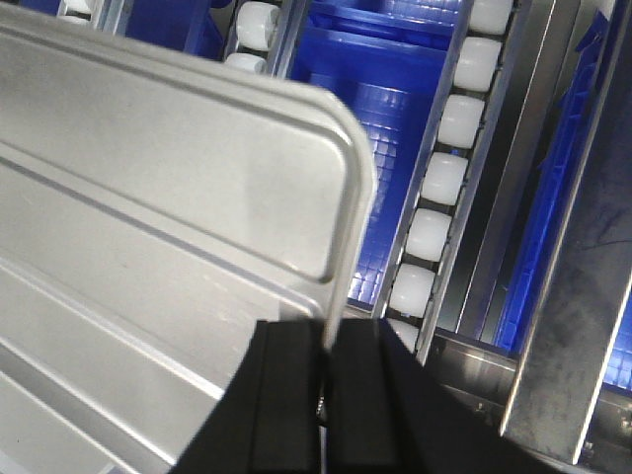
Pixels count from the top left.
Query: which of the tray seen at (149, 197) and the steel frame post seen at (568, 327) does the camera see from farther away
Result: It's the steel frame post.
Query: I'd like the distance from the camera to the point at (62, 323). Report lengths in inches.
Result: I'd say 6.9 in.
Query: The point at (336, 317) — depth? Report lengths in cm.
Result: Maybe 11.5 cm.
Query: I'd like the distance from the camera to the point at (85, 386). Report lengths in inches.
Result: I'd say 7.0 in.
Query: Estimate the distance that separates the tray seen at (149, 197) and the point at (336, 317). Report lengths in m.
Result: It comes to 0.069 m.
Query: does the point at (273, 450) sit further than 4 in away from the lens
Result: no
